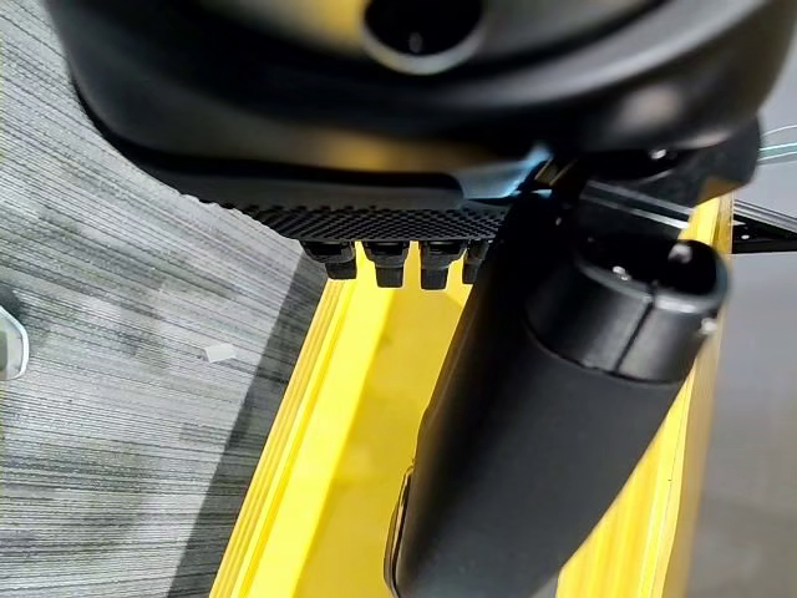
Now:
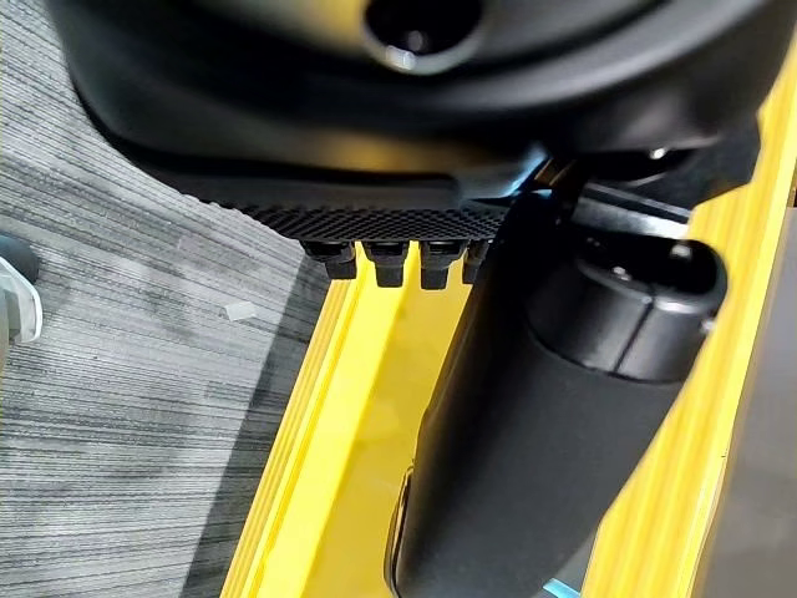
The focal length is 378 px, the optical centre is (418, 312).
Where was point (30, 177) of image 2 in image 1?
[18, 225]
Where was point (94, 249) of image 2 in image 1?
[76, 294]
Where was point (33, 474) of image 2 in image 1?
out of view
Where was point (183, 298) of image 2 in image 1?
[163, 340]
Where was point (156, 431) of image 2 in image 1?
[127, 476]
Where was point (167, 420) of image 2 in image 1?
[139, 464]
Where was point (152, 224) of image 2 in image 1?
[136, 270]
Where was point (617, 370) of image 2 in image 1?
on the gripper
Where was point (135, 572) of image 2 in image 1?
out of view
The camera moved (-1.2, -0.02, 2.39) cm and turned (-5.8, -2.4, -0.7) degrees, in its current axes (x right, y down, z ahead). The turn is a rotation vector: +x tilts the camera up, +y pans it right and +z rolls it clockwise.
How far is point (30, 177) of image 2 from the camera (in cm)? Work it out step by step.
Match in image 1: (18, 225)
Lens distortion: small
With the camera's turn undone = (18, 225) rotated by (5.8, 2.4, 0.7) degrees = (41, 183)
Disparity in x = 41 - 30 = 11 px
Pixels from centre = 41 - 418 = -377 px
Depth = (focal length * move right - pixels from centre * move ahead) / disparity = (378 * (-1.2) - (-377) * 2.39) / 11 = (-453.6 - (-901.03)) / 11 = 447.43 / 11 = 40.7 cm
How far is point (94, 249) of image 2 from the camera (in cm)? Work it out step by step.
Match in image 1: (76, 294)
Lens distortion: small
With the camera's turn undone = (76, 294) rotated by (5.8, 2.4, 0.7) degrees = (101, 253)
Disparity in x = 101 - 94 = 7 px, too small to triangulate
Estimated depth ≈ 46.3 cm
